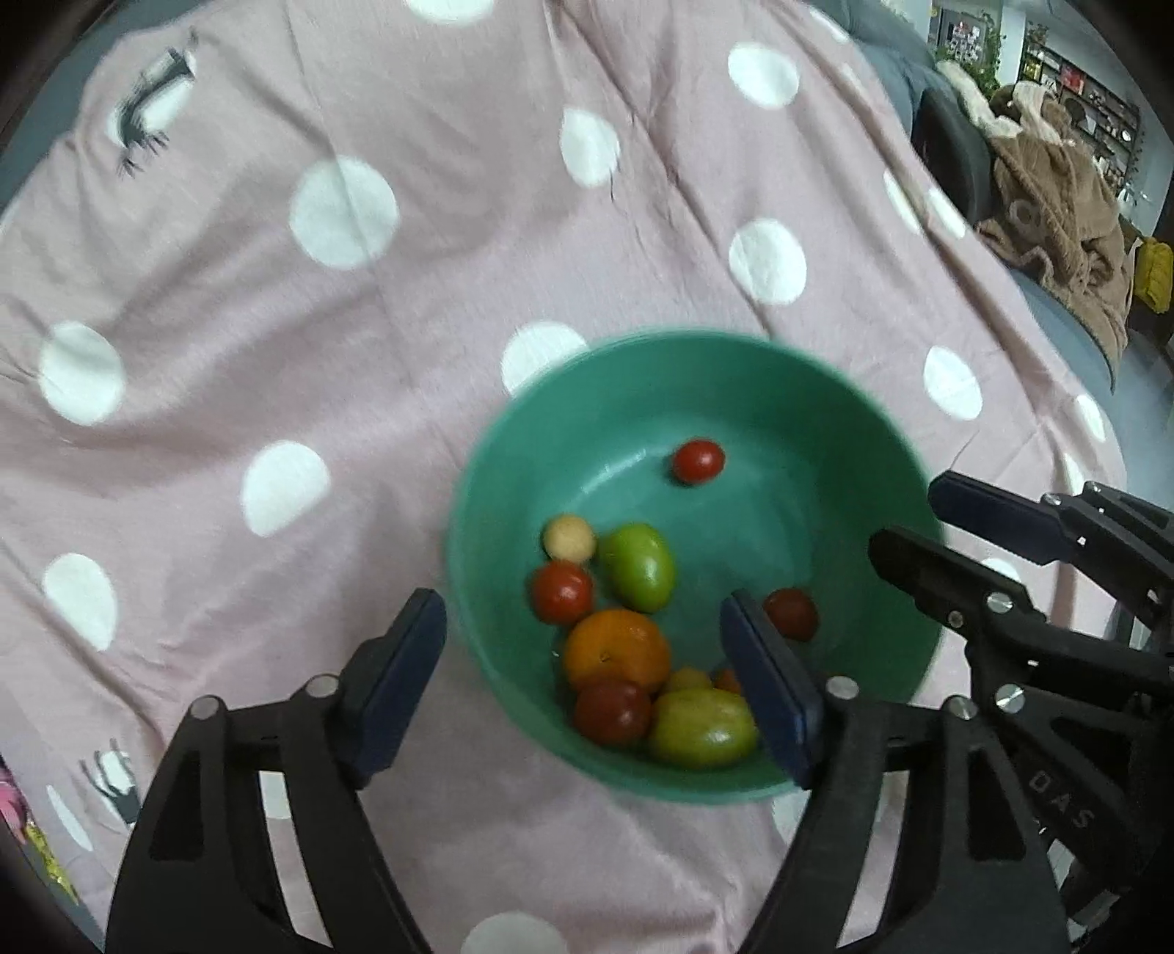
Question: Please state whether the green tomato near (636,567) is down or up from the yellow-green fruit near (702,726) in the image frame.
Answer: Up.

Question: Which direction, right or left, would a robot push the pink cloth near (366,330) to get it to the orange near (616,649)?
Answer: Right.

Question: The pale yellow ball near (569,537) stays where it is. Does the pink cloth near (366,330) need to be moved left or right to reach it?
Answer: Right.

Question: Hey, quick question: would the green tomato near (636,567) be too wide for the gripper if the fingers open to 0.01 m?
Answer: Yes.

Question: Compared to the yellow-green fruit near (702,726), is the green bowl near (513,439) more to the left or to the right in this photo?
Answer: Left.

Question: In the picture, is the green bowl near (513,439) further left or further right than the small red tomato near (698,461)?
Answer: Left.

Question: Does the small red tomato near (698,461) have a width smaller than 0.015 m?
Answer: No.

